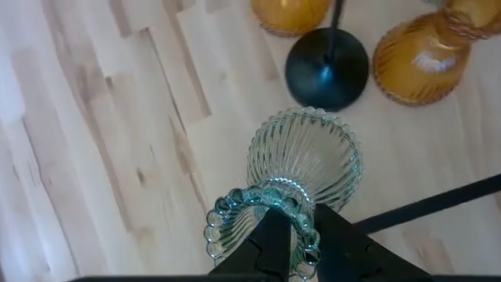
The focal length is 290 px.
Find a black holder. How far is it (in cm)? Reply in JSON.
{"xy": [328, 59], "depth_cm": 21.8}
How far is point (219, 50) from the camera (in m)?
0.404
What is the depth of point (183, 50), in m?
0.410
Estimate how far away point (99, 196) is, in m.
0.419
